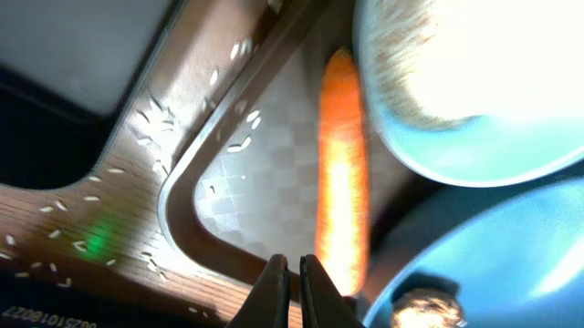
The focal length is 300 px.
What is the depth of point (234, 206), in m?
0.17
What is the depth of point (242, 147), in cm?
14.8
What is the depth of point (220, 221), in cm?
17.1
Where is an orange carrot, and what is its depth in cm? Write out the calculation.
Location: (341, 247)
Edge pixels: (319, 172), (367, 172)
Size in the image = 367 - 319 = 48 px
Real size: about 2.3 cm
Depth = focal length * real size / size in the image = 300 * 2.3 / 48 = 14.4 cm
